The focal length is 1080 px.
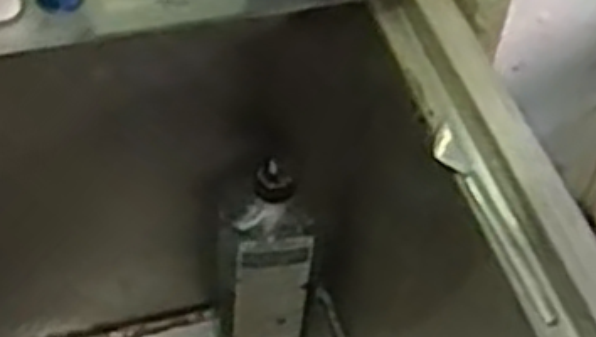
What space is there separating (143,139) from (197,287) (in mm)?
198

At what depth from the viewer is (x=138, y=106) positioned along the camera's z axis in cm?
90.8

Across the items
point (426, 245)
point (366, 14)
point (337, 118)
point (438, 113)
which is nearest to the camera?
point (438, 113)

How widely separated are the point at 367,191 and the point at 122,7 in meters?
0.310

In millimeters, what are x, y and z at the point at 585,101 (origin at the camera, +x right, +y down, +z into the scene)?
(234, -54, 876)

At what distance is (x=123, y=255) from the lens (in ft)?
3.392

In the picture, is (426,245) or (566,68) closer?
(566,68)

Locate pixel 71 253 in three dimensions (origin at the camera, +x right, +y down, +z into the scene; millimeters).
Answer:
(-209, 78, 1012)

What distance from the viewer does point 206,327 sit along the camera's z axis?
108.1cm

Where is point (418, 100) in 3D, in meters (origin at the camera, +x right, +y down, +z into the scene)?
(0.084, -0.047, 0.749)

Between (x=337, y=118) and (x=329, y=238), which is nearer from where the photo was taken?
(x=337, y=118)

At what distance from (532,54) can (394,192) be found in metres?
0.238

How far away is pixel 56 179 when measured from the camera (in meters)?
0.952

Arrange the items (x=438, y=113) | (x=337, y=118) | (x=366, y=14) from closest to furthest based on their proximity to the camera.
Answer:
(x=438, y=113)
(x=366, y=14)
(x=337, y=118)

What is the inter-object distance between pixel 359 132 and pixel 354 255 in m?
0.163

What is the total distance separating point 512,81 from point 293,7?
178mm

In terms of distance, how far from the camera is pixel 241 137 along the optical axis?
960 millimetres

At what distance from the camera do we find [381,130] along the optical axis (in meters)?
0.939

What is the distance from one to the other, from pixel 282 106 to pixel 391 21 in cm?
13.7

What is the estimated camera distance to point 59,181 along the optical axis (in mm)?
954

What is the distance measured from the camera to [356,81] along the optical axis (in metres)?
0.894

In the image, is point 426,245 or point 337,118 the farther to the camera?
point 426,245

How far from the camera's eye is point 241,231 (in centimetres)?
91.7
